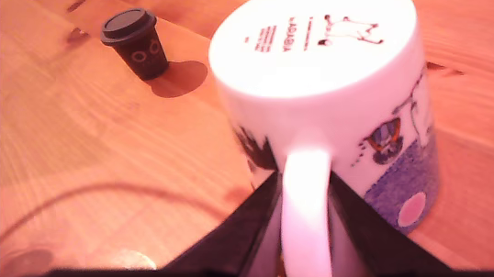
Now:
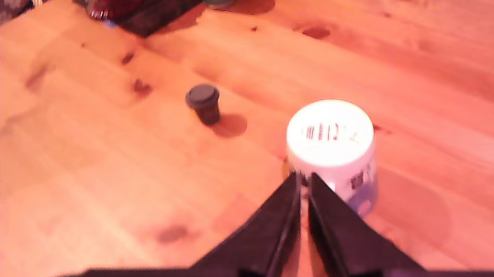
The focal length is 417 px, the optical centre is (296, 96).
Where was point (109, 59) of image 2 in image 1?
[54, 8]
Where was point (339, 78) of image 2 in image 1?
out of view
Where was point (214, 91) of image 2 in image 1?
[140, 18]
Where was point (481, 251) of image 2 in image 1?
out of view
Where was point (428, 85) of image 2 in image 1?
out of view
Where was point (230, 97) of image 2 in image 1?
[191, 40]
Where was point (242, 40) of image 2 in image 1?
out of view
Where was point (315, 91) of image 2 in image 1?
hidden
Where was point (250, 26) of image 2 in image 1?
out of view
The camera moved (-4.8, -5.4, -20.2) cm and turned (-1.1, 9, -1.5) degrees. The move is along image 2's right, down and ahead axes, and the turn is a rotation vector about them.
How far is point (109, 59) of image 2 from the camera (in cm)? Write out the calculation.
Match in image 1: (54, 8)
Lens distortion: small
With the camera's turn undone = (54, 8) rotated by (1.1, -9, 1.5) degrees = (-42, -19)
Parallax in x = -42 - 109 = -151 px
Pixels from centre = -42 - 296 = -338 px
Depth = (focal length * move right - pixels from centre * move ahead) / parallax = (417 * (-4.8) - (-338) * (-20.2)) / (-151) = (-2001.6 - 6827.6) / (-151) = -8829.2 / (-151) = 58.5 cm
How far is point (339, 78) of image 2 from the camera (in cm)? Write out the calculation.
Match in image 1: out of view, so can't triangulate
Estimated depth: about 50.6 cm
